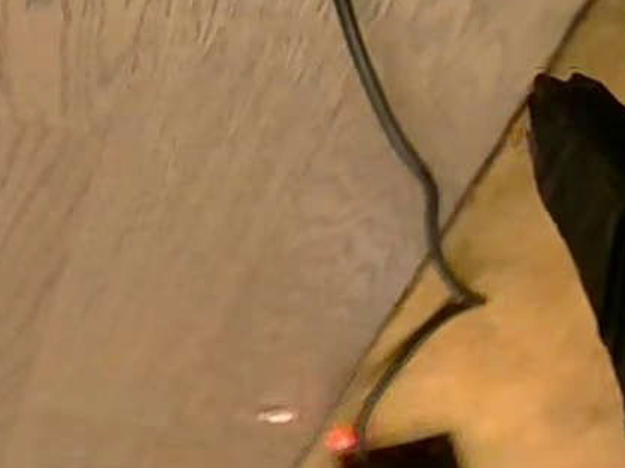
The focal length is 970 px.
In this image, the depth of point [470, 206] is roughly 0.659 m.
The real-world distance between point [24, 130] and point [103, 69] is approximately 0.067 m.
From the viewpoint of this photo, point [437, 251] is 0.658 m away.
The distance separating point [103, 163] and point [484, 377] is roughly 0.374 m.
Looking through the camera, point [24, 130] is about 0.560 m away.
